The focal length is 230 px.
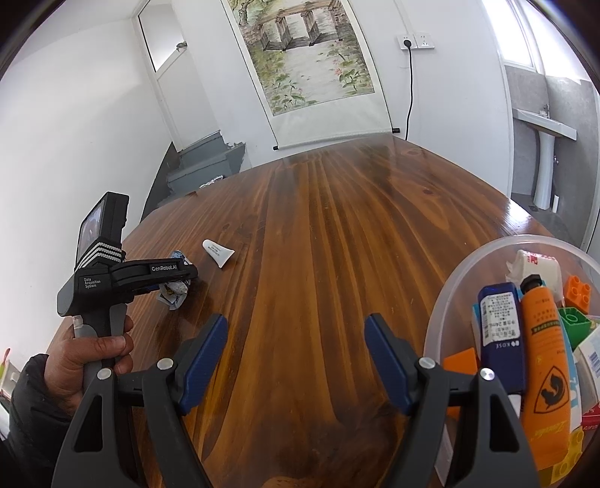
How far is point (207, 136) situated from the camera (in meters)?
1.670

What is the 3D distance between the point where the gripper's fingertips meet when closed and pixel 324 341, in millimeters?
54

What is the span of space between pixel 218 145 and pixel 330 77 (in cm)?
108.1

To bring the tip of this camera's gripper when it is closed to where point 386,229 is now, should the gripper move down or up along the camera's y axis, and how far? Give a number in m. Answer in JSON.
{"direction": "up", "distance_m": 0.069}

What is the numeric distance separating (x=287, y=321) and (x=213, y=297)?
0.107 metres

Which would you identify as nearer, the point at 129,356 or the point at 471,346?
the point at 471,346

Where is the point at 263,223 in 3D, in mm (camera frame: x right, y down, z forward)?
(-50, -52, 363)

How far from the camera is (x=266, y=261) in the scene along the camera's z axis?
27.9cm

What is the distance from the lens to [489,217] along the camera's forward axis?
0.207 m

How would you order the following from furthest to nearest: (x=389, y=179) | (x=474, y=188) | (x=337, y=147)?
(x=337, y=147), (x=389, y=179), (x=474, y=188)

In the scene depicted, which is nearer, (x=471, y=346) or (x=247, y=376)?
(x=471, y=346)

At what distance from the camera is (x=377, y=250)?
23.1 cm

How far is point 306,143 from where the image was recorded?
4.205ft

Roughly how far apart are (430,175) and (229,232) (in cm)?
36.3

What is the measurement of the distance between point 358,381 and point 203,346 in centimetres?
10.5

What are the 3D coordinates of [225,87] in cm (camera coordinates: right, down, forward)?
(-47.9, -116.0, 122.2)

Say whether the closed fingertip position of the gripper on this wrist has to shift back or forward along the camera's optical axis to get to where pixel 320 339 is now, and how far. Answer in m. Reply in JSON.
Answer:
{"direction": "forward", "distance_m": 0.043}

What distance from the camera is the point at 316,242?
0.277m

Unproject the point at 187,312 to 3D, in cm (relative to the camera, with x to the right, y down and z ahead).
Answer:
(-12.7, 6.6, 24.7)

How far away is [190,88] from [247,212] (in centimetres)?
182.8

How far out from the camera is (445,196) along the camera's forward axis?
0.887 ft

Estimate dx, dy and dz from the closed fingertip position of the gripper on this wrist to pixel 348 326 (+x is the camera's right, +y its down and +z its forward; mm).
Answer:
(41, 18, 44)

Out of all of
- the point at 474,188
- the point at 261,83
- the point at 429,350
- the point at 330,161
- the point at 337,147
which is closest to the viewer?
the point at 429,350

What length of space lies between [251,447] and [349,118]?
4.305 feet

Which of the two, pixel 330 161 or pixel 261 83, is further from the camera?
pixel 261 83

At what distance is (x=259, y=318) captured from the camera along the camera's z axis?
20.9 cm

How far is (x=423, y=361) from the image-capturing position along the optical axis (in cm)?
7.2
